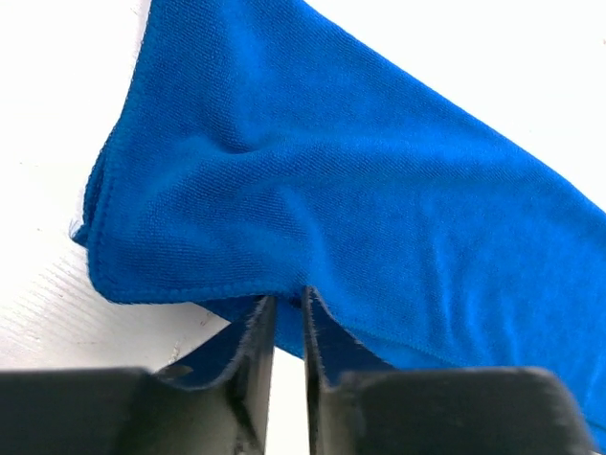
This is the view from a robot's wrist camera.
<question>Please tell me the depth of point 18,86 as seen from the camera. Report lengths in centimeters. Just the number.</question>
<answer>13.3</answer>
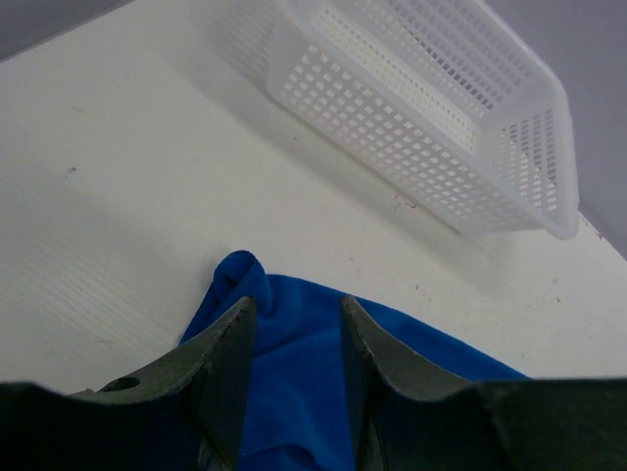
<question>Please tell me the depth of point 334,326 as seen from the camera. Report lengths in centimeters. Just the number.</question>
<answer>29.3</answer>
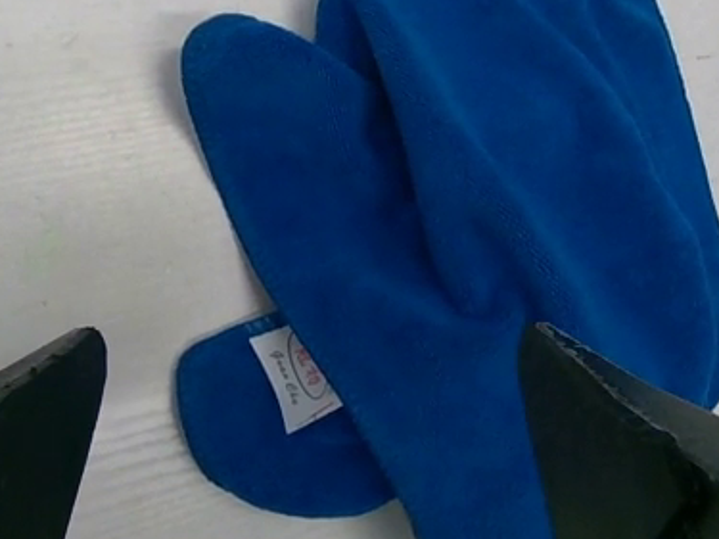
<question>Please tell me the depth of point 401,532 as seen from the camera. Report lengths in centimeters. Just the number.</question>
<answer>28.0</answer>
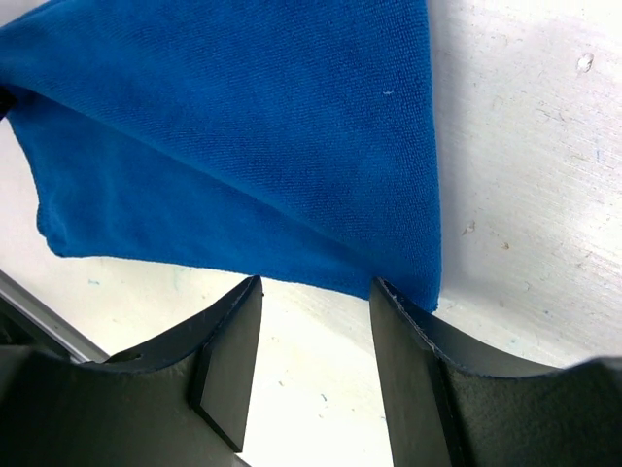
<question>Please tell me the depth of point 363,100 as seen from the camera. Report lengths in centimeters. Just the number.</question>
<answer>13.9</answer>
